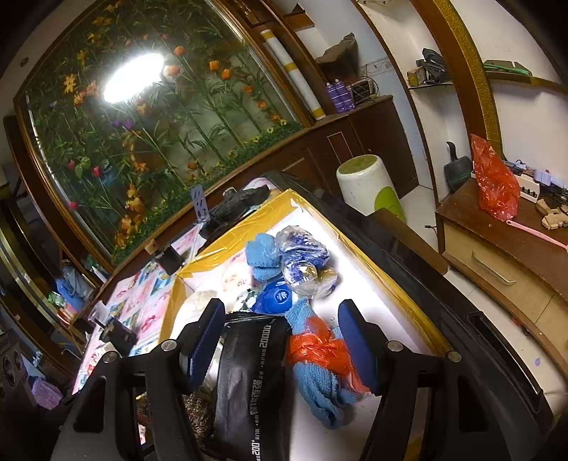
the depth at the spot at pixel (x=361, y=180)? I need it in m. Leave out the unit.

1.011

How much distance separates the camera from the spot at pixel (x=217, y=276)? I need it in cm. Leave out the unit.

33.0

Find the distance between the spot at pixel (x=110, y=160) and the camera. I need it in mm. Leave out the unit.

1068

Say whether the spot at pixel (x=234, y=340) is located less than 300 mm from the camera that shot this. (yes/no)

yes

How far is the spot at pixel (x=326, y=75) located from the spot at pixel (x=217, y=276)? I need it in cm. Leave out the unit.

146.5

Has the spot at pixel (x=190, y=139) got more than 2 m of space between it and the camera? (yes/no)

no

